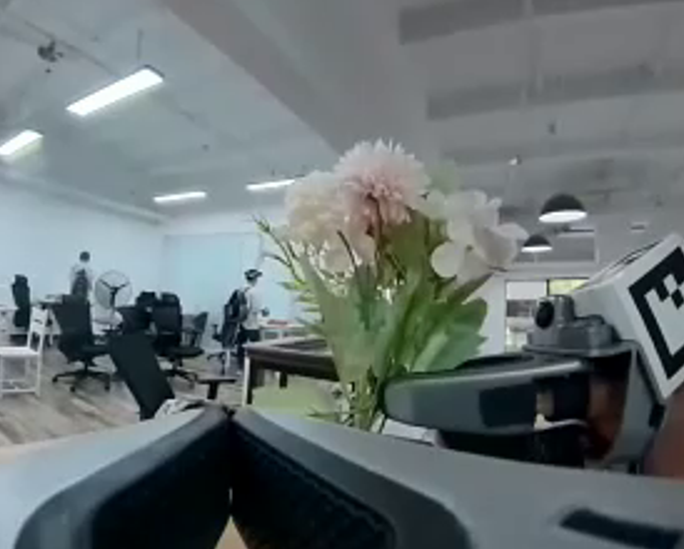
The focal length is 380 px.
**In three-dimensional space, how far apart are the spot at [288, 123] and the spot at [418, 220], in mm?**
4894 millimeters

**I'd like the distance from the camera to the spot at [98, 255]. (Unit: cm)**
487.7 centimeters

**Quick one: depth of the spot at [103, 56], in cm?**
276.7 centimeters

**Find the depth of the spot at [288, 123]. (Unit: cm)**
466.2 centimeters

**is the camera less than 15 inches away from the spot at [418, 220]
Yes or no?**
yes

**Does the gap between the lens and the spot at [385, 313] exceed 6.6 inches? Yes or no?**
yes

